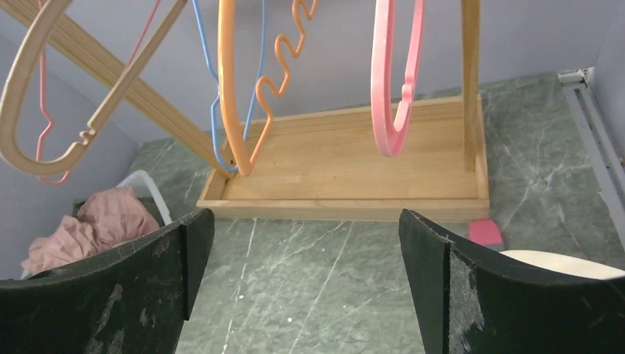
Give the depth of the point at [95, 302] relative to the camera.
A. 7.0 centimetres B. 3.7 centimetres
A.
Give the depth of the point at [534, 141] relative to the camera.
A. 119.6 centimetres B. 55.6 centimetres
B.
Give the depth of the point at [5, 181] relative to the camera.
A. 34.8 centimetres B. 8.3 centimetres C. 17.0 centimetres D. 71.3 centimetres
D.
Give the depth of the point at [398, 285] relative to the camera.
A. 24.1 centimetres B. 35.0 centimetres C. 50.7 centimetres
C.
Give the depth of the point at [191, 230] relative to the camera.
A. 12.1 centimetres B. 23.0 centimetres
A.
